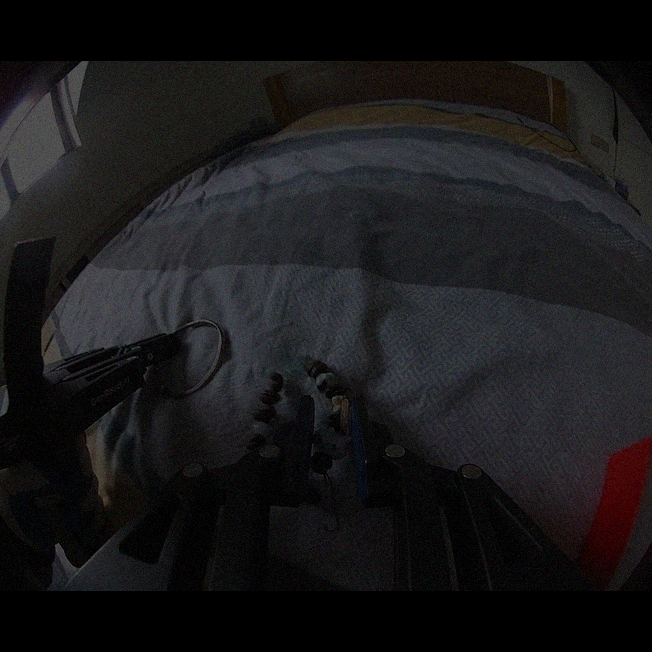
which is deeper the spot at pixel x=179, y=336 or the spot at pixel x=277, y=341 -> the spot at pixel x=179, y=336
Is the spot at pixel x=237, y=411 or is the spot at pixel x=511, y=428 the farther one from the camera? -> the spot at pixel x=237, y=411
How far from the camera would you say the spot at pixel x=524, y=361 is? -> ~109 millimeters
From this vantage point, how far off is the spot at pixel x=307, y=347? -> ~146 millimeters
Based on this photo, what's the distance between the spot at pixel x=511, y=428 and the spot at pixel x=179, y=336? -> ~234 millimeters
